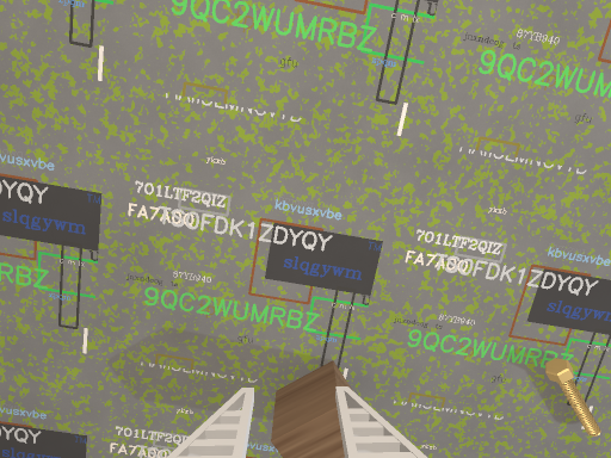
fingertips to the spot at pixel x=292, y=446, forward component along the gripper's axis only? around 4.2 inches
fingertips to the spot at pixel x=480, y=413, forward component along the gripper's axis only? around 6.2 inches
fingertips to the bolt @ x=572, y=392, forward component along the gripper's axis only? around 5.6 inches
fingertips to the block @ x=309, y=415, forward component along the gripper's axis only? around 4.4 inches
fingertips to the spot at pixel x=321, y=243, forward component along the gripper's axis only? around 6.1 inches
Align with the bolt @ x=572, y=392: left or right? right
